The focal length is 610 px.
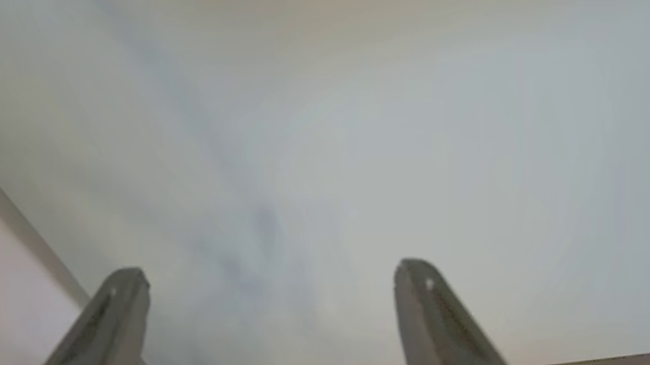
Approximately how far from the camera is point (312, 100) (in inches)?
7.72

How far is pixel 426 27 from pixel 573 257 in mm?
158

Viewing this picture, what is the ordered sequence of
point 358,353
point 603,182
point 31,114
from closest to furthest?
point 31,114
point 603,182
point 358,353

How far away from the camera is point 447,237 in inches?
10.40

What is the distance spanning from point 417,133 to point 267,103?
5.4 centimetres

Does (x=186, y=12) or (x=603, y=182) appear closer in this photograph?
(x=186, y=12)

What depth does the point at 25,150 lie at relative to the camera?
0.20 metres

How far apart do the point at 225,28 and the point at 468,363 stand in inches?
4.88

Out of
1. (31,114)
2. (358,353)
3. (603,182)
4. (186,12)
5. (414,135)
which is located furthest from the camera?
(358,353)

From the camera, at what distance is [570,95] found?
206 millimetres

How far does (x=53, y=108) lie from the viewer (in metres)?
0.19

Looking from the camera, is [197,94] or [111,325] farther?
[197,94]

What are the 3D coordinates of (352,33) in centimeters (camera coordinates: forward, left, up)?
(17.9, -0.8, 4.3)

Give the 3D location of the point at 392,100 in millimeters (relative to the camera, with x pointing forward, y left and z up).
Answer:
(200, -22, 26)

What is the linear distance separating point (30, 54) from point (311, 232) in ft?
0.42

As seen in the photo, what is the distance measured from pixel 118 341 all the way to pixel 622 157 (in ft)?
0.69

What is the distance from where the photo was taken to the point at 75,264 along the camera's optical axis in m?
0.25

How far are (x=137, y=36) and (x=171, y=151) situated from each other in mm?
49

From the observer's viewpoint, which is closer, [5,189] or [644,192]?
[5,189]

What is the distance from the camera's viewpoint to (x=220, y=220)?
0.24 meters

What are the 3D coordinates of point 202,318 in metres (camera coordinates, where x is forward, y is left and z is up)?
(0.300, 0.062, -0.071)

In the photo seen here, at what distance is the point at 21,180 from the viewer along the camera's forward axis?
212mm

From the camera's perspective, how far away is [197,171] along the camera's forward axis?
21.7cm
